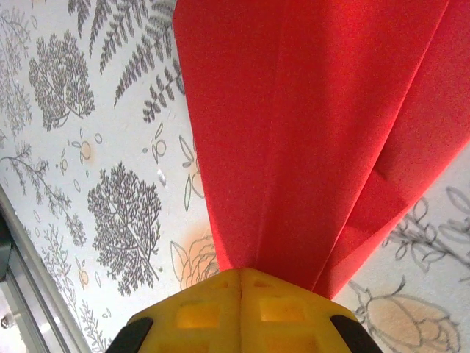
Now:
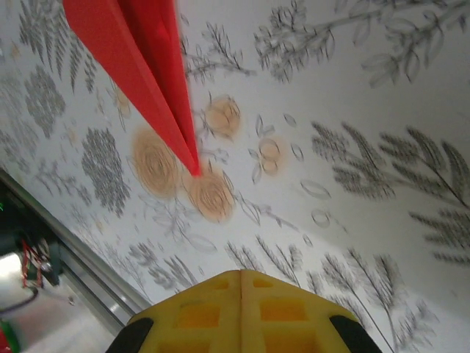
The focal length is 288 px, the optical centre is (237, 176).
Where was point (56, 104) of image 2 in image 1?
[79, 100]
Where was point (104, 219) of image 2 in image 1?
[95, 277]
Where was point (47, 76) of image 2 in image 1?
[79, 57]
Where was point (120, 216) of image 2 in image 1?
[123, 293]
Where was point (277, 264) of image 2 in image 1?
out of view
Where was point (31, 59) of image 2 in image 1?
[61, 18]
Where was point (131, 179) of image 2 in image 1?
[167, 270]
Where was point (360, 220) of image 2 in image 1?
out of view
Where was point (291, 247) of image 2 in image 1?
out of view
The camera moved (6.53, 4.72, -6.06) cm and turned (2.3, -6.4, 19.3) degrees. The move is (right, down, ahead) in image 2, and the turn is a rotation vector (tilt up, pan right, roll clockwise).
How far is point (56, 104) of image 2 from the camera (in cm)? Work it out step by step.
In image 1: (79, 100)
Lens distortion: small
Without the rotation = (79, 100) rotated by (-2.3, 6.4, -19.3) degrees = (106, 164)
Shift in y = 164 - 104 = 60 px
Pixels from centre = 164 - 176 = -12 px
Depth = (focal length · move down - pixels from centre · move ahead) / shift = (288 · 4.72 - (-12) · (-6.06)) / 60 = (1359.36 - 72.72) / 60 = 1286.64 / 60 = 21.4 cm
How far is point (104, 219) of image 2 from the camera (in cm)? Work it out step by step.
In image 1: (95, 277)
Lens distortion: small
Without the rotation = (95, 277) rotated by (-2.3, 6.4, -19.3) degrees = (172, 321)
Shift in y = 321 - 219 = 102 px
Pixels from centre = 321 - 176 = 145 px
Depth = (focal length · move down - pixels from centre · move ahead) / shift = (288 · 4.72 - 145 · (-6.06)) / 102 = (1359.36 - (-878.7)) / 102 = 2238.06 / 102 = 21.9 cm
